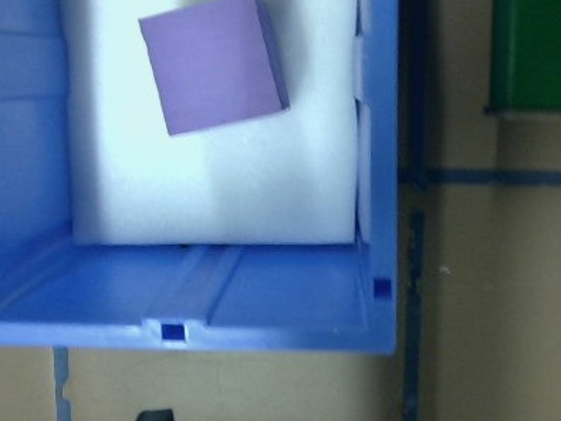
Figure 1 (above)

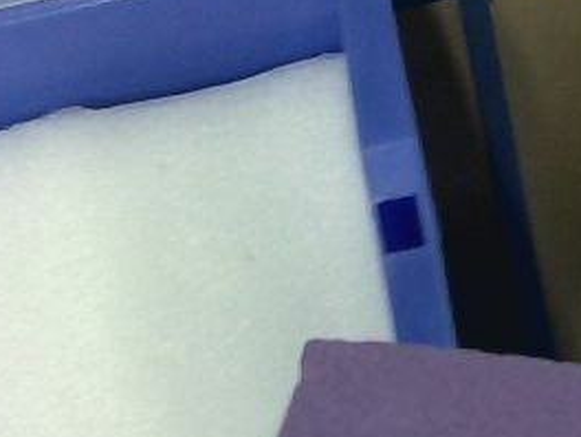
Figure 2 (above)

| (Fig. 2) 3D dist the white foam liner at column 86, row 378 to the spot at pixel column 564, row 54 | 18.2 cm |
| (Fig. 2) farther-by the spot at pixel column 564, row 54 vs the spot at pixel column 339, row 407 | 21.0 cm |
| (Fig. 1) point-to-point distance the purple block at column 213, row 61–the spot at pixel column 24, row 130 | 10.7 cm |
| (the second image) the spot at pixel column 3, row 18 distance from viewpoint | 28.3 cm |
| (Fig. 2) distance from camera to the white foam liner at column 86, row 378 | 31.5 cm |
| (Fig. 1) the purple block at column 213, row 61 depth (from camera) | 32.6 cm |
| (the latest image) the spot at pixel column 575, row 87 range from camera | 32.5 cm |
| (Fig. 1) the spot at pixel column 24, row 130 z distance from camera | 35.0 cm |
